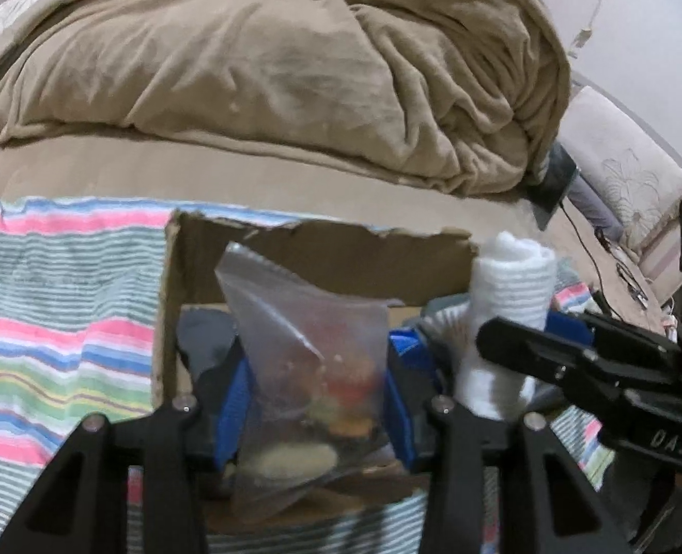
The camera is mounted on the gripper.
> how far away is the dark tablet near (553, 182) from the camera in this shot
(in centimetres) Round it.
About 60 cm
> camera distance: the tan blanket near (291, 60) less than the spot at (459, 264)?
No
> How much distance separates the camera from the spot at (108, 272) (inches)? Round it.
About 6 in
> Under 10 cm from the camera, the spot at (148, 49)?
No
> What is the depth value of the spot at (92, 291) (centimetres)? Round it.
About 16 cm
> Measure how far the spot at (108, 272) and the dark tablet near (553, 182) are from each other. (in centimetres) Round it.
About 81 cm
